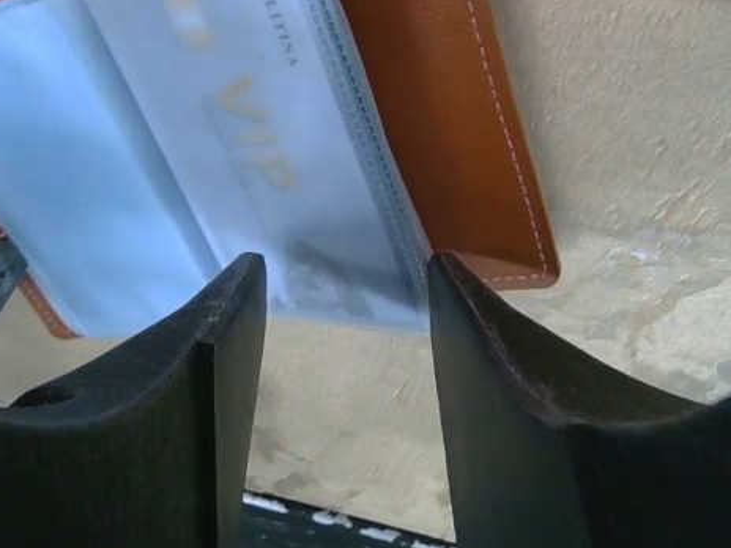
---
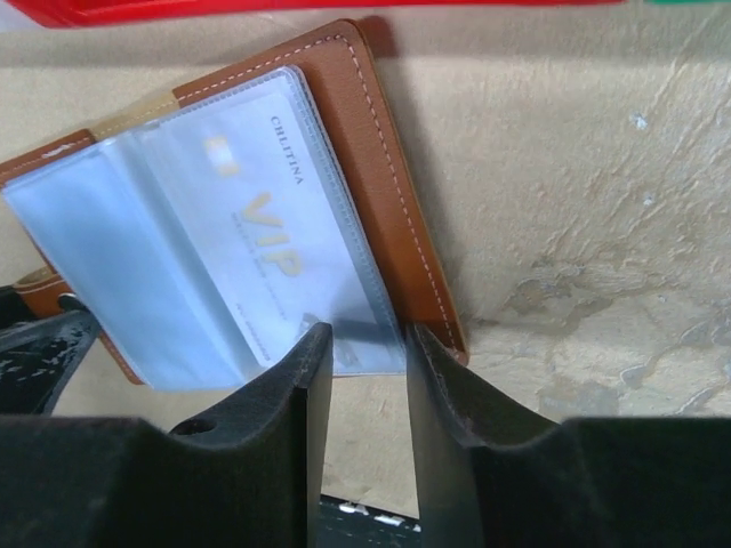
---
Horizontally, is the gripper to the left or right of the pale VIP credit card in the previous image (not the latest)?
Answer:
right
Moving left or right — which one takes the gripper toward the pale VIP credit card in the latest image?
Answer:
left
